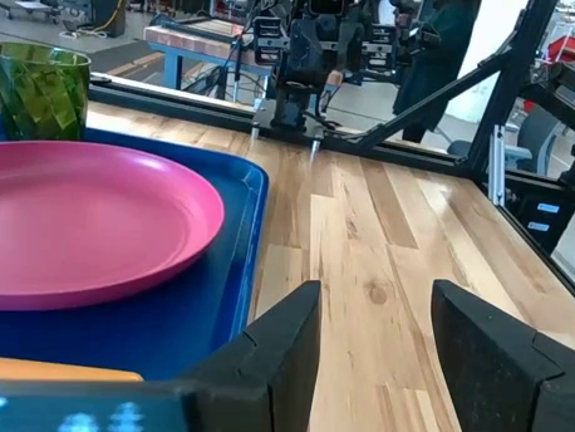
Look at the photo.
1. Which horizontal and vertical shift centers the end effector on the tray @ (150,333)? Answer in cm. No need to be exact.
left 15 / down 11
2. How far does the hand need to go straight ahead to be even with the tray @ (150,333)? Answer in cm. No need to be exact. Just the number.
14
